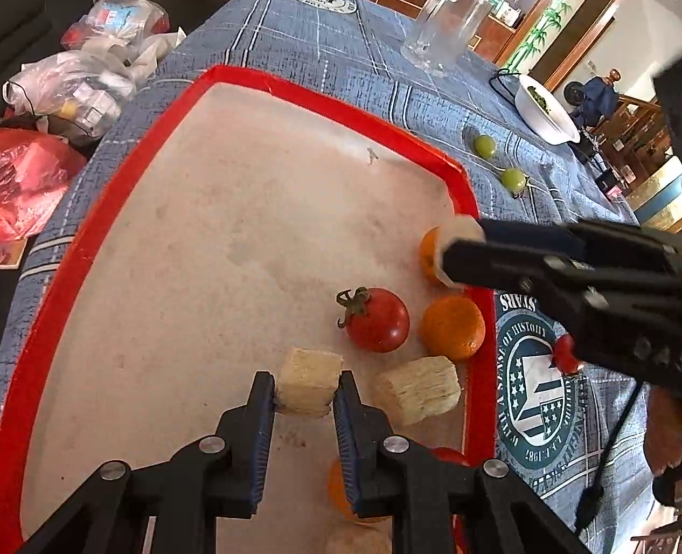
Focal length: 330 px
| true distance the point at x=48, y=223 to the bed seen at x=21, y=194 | Bed not found. |
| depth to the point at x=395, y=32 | 0.436 metres. |
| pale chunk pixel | x=306, y=387 |
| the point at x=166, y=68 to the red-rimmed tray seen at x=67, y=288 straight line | 0.216 metres. |
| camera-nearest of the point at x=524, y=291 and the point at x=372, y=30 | The point at x=524, y=291. |
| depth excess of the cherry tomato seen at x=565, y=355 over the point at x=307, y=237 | 0.035 metres. |
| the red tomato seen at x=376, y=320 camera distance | 0.145 metres. |
